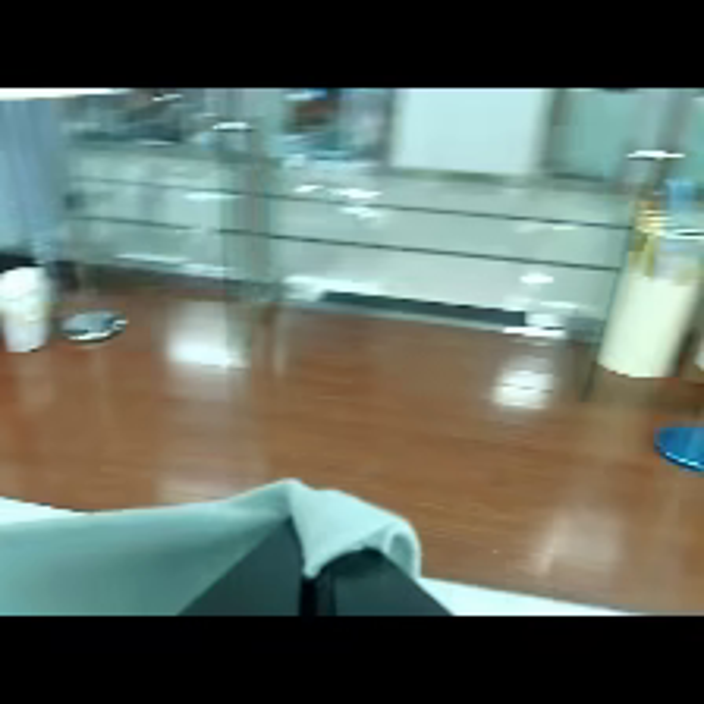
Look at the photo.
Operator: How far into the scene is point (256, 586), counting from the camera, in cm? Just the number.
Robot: 14.4
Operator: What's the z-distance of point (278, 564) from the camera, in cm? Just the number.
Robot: 15.8
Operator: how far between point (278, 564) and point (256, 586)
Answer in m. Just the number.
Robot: 0.015
